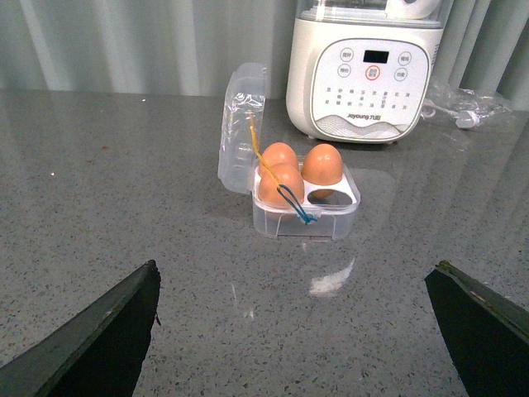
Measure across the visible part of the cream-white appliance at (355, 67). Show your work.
True size ~ 18.8 cm
Opposite edges: (290, 62), (429, 73)
Size in the image = sqrt((429 - 290)**2 + (73 - 62)**2) = 139 px
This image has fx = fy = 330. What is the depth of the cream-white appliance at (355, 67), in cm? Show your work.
Distance = focal length * true size / size in the image = 330 * 18.8 / 139 = 44.6 cm
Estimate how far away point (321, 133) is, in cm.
47.6
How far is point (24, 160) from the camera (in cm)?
42.4
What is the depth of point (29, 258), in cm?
27.3
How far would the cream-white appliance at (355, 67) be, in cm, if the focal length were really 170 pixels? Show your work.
Distance = focal length * true size / size in the image = 170 * 18.8 / 139 = 23.0 cm
